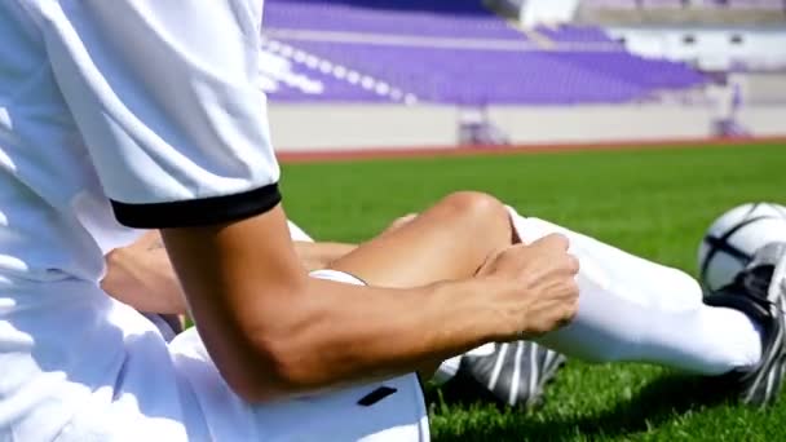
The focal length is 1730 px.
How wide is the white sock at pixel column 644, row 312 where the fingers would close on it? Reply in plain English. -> About 0.12 m.
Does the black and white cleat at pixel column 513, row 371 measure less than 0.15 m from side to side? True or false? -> True
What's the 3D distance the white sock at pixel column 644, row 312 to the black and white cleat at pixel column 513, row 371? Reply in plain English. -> The distance is about 0.55 m.
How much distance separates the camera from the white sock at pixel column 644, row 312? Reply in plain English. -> I'd estimate 2.01 m.
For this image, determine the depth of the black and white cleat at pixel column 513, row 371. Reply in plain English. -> Close to 2.54 m.
